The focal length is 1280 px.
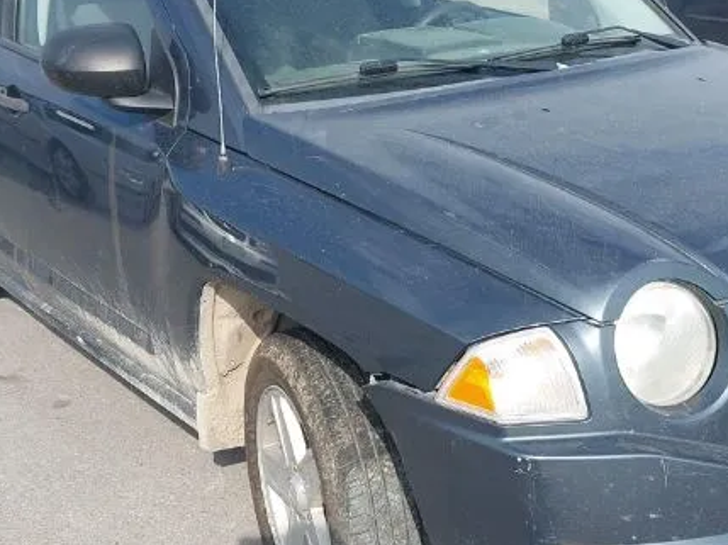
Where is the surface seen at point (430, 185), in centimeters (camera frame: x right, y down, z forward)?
(14, -19, 280)

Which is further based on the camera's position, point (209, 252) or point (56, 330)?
point (56, 330)

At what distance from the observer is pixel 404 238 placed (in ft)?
8.76

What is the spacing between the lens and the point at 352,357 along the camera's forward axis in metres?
2.73

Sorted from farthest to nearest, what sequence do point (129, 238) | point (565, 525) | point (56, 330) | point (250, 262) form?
1. point (56, 330)
2. point (129, 238)
3. point (250, 262)
4. point (565, 525)

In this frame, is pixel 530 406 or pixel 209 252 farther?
pixel 209 252

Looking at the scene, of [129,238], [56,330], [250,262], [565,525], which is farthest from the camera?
[56,330]

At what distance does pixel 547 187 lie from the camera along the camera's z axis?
2767 millimetres

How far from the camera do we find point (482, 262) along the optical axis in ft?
8.35

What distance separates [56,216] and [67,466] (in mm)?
839

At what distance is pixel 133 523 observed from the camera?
3.81m

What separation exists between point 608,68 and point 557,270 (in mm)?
1306

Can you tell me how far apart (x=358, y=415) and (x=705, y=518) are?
78 cm

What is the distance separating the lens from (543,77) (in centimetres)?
349

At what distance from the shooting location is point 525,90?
11.1 feet

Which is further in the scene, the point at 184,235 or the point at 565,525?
the point at 184,235

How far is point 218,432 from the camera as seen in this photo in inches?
137

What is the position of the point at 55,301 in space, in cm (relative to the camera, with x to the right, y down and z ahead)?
(-102, 10, 425)

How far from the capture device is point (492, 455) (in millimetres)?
2408

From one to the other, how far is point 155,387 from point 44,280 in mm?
756

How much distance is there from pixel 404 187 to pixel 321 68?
2.34 ft

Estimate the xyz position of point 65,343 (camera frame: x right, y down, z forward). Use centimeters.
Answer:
(-121, 29, 522)

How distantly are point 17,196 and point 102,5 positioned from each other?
78cm
